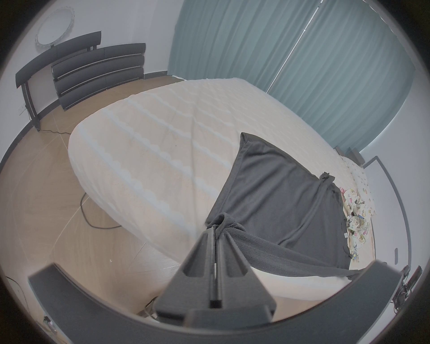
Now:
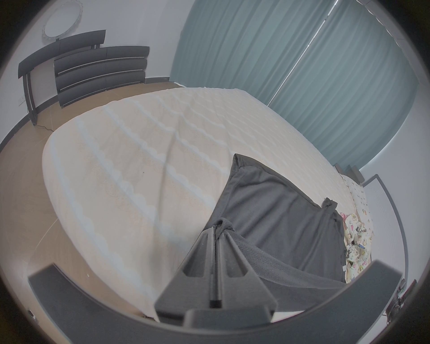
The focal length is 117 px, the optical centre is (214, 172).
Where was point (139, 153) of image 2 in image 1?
[169, 133]
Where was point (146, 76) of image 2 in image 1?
[145, 72]
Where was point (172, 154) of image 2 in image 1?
[194, 133]
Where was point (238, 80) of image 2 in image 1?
[236, 69]
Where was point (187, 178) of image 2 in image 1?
[208, 149]
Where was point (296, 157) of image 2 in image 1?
[294, 137]
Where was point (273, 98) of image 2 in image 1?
[271, 85]
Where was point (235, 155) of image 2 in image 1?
[242, 133]
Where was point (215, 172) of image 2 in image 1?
[228, 145]
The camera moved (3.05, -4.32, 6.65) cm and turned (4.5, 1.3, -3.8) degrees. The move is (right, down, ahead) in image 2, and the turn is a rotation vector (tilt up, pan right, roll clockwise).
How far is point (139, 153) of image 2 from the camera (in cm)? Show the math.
Match in image 1: (169, 133)
Lens distortion: too large to triangulate
Depth by eye ≈ 18.5 cm
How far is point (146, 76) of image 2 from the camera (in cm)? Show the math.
Match in image 1: (145, 72)
Lens distortion: too large to triangulate
Depth by eye ≈ 132.2 cm
